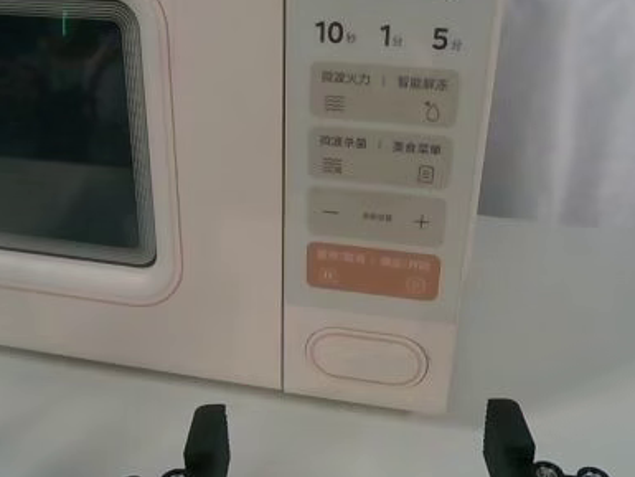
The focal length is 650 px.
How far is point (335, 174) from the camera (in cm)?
27.2
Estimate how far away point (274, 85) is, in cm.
26.3
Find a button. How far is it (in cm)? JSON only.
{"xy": [365, 357], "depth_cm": 30.5}
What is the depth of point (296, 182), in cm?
27.8
